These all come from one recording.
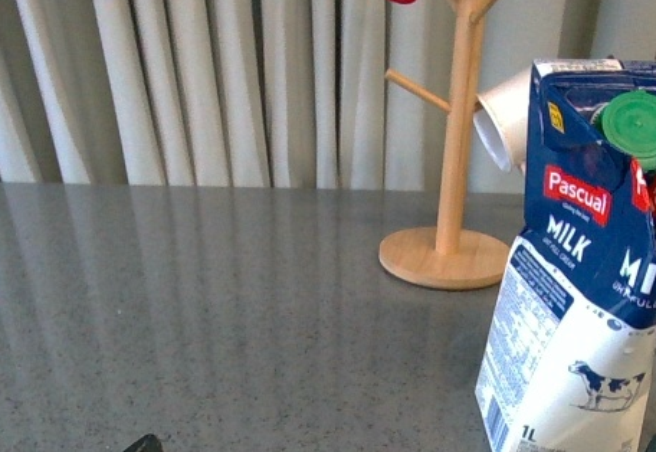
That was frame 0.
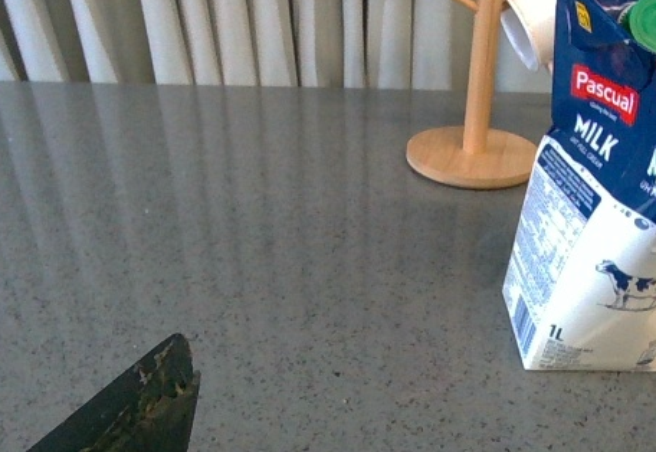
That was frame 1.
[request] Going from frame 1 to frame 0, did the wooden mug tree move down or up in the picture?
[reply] down
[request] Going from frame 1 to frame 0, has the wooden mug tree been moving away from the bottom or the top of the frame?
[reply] the top
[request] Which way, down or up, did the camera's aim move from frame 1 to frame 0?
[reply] up
